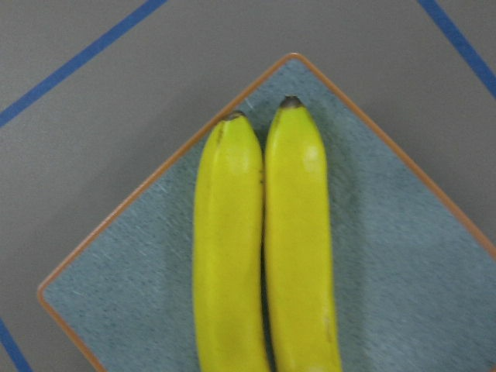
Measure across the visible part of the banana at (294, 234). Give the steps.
Physical size ≈ 3.5 cm
Opposite edges: (264, 237), (330, 232)
Size in the image = √((330 - 264)² + (237 - 232)²) = 66 px
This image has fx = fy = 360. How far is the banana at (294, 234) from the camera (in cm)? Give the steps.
Depth = focal length × physical size / size in the image = 360 × 3.5 / 66 = 19.1 cm
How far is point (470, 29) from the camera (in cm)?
25.6
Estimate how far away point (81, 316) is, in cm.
21.5
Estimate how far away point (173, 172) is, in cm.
21.3
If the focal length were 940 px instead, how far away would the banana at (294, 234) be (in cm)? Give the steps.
Depth = focal length × physical size / size in the image = 940 × 3.5 / 66 = 49.8 cm
